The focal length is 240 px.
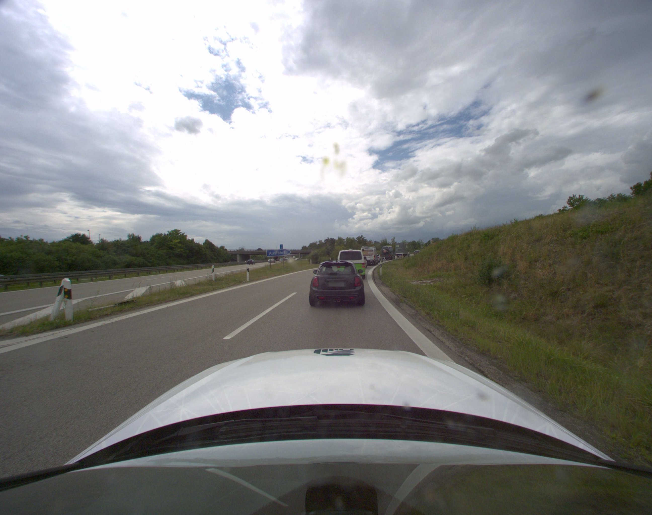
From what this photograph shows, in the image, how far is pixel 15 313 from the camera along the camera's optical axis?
745cm

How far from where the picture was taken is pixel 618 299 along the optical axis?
552 cm

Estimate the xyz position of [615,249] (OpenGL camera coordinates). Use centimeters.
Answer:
(803, 19, -686)

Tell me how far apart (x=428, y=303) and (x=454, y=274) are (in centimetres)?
706

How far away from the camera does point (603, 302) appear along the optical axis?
579 centimetres

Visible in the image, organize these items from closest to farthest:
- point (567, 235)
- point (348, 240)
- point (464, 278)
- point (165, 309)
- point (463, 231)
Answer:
point (165, 309) → point (567, 235) → point (464, 278) → point (463, 231) → point (348, 240)

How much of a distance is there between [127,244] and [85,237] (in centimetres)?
3040

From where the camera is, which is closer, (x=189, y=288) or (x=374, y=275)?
(x=189, y=288)

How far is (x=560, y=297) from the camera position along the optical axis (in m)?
6.78

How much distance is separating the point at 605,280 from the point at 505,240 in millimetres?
7192

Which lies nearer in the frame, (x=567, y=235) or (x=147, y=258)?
(x=567, y=235)

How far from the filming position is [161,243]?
2860 inches

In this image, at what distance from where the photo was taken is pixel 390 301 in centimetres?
811

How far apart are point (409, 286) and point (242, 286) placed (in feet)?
27.7

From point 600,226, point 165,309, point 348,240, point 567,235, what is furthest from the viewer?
point 348,240

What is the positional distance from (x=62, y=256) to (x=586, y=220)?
62.0 meters

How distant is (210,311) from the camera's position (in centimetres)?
729

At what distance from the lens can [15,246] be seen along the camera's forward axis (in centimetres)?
3940

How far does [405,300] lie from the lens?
28.4 feet

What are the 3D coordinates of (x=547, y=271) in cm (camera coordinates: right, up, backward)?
(731, -51, -823)

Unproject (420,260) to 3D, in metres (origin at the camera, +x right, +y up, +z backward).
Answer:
(9.14, -0.43, -24.72)

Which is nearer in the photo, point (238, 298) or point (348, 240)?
point (238, 298)

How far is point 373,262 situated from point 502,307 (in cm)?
2517
